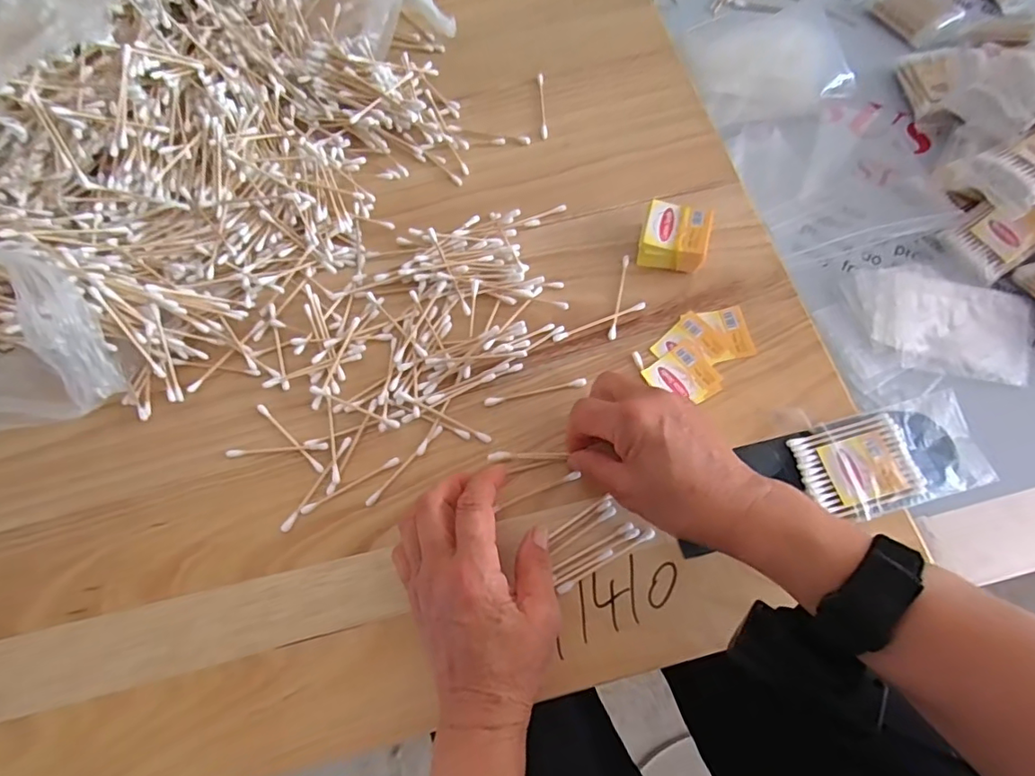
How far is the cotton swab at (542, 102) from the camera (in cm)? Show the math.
Endpoints: (539, 72), (544, 140)
Actual span ≈ 5.9 cm
Apparent span = √((544 - 539)² + (140 - 72)²) = 68 px
Focal length ≈ 540 px
Depth = focal length × actual span / apparent span = 540 × 5.9 / 68 = 46.9 cm
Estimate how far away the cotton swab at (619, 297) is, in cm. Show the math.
Endpoints: (626, 255), (611, 340)
Actual span ≈ 6.5 cm
Apparent span = √((626 - 611)² + (340 - 255)²) = 86 px
Depth = focal length × actual span / apparent span = 540 × 6.5 / 86 = 40.8 cm
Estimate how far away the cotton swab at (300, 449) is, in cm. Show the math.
Endpoints: (226, 457), (328, 445)
Actual span ≈ 7.1 cm
Apparent span = √((328 - 226)² + (457 - 445)²) = 103 px
Depth = focal length × actual span / apparent span = 540 × 7.1 / 103 = 37.2 cm
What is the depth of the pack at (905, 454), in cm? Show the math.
Endpoints: (802, 483), (969, 431)
Actual span ≈ 11.5 cm
Apparent span = √((969 - 802)² + (483 - 431)²) = 175 px
Depth = focal length × actual span / apparent span = 540 × 11.5 / 175 = 35.5 cm
